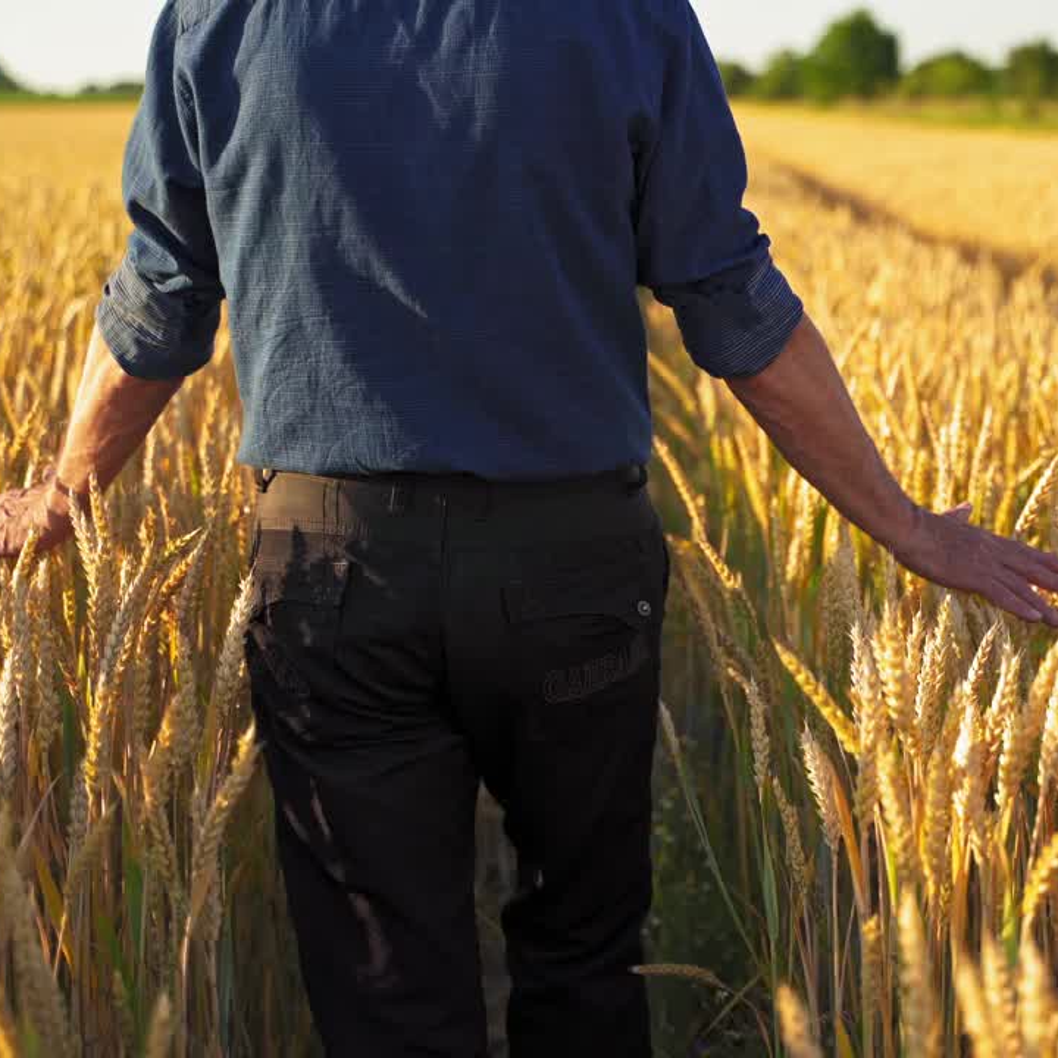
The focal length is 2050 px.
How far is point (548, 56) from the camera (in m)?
1.790
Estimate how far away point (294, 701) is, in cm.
195.1
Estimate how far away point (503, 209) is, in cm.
181.0
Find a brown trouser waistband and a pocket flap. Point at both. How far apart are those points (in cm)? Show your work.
Brown trouser waistband: at (456, 503), depth ≈ 187.9 cm
Pocket flap: at (584, 595), depth ≈ 192.7 cm
Difference across the image ≈ 14.4 cm
Depth difference = 192.7 − 187.9 = 4.8 cm
Distance = √(difference across the image² + depth difference²) = √(14.4² + 4.8²) = 15.2 cm
